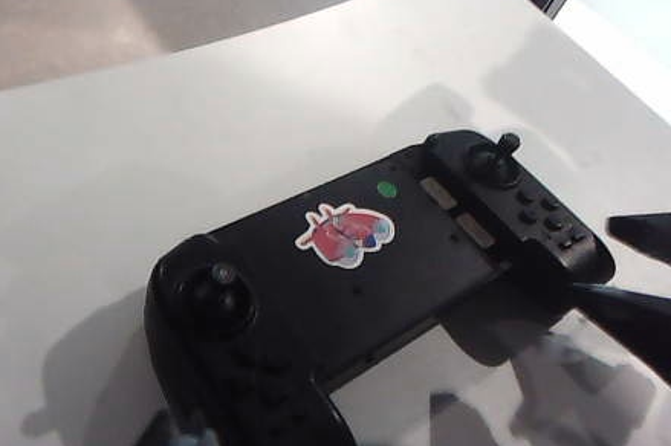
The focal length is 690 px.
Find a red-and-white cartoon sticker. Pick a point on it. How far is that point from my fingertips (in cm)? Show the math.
Where the fingertips would meet: pixel (175, 438), depth ≈ 9.5 cm
Red-and-white cartoon sticker: pixel (347, 231), depth ≈ 31.7 cm
Ahead = object depth - fingertip depth = 31.7 - 9.5 = 22.2 cm
Right of the fingertips ≈ 5.7 cm
Down from the fingertips ≈ -0.5 cm
Distance = √(ahead² + right² + down²) = √(22.2² + 5.7² + (-0.5)²) = 22.9 cm
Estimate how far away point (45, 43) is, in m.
1.40
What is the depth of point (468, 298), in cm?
31.9
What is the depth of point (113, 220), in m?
0.33
